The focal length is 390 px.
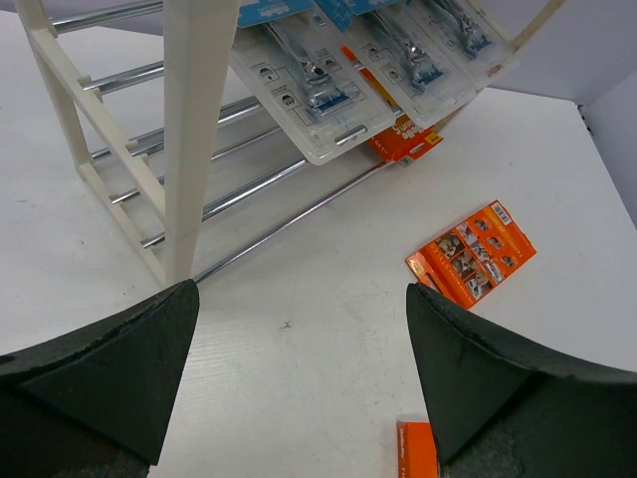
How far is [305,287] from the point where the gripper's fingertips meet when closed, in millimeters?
313

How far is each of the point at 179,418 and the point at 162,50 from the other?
1.498 ft

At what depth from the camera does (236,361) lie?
0.402 meters

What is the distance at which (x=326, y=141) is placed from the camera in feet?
0.991

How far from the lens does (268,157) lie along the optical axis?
0.510 meters

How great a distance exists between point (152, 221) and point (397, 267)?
30.4cm

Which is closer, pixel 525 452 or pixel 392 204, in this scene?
pixel 525 452

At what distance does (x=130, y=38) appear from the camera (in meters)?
0.510

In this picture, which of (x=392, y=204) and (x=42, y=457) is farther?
(x=392, y=204)

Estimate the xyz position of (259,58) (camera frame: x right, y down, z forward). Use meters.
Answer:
(-0.045, -0.147, 0.308)

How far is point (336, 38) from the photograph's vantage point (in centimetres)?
35.2

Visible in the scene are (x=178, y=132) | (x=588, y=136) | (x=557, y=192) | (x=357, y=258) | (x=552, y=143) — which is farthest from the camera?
(x=588, y=136)

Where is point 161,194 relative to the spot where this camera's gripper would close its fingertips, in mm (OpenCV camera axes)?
(-89, -47, 89)

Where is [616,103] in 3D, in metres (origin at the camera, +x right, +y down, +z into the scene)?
(0.625, -0.292, 0.805)

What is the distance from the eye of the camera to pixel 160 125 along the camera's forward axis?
476mm

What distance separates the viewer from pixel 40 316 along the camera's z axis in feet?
1.180

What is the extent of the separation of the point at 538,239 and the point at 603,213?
0.643ft

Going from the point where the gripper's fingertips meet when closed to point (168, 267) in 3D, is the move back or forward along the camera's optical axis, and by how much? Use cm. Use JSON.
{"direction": "forward", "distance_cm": 14.8}

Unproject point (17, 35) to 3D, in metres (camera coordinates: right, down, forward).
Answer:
(-0.353, -0.246, 0.458)

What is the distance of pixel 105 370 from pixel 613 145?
3.328ft

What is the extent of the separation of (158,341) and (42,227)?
1.195ft

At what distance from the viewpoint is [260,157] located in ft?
1.661

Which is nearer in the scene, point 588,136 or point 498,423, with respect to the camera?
point 498,423

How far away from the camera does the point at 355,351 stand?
45.1 cm

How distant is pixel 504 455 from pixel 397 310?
42.2cm

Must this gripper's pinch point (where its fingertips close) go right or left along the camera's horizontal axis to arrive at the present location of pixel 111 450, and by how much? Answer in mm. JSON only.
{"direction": "left", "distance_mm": 41}

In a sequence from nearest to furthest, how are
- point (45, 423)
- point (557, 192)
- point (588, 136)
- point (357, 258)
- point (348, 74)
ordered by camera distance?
point (45, 423) < point (348, 74) < point (357, 258) < point (557, 192) < point (588, 136)
